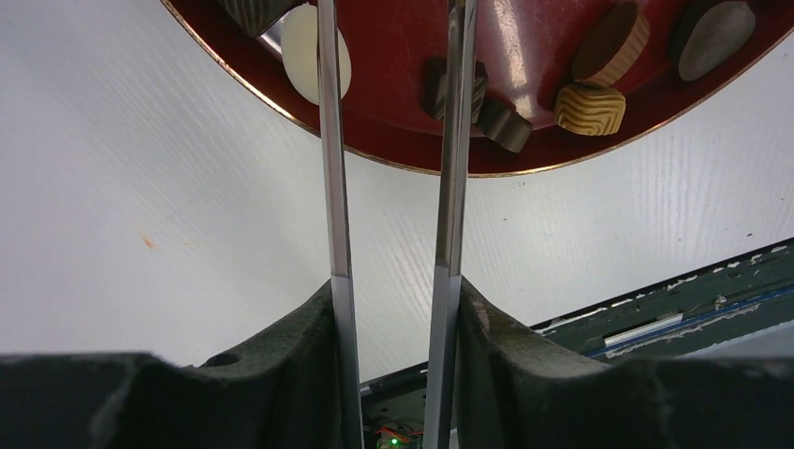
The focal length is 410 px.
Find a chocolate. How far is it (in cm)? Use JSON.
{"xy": [503, 125], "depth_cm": 19.1}
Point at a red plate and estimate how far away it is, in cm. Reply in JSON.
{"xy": [530, 30], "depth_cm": 18.5}
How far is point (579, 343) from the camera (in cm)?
35.6
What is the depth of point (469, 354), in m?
0.093
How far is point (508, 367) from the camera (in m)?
0.064
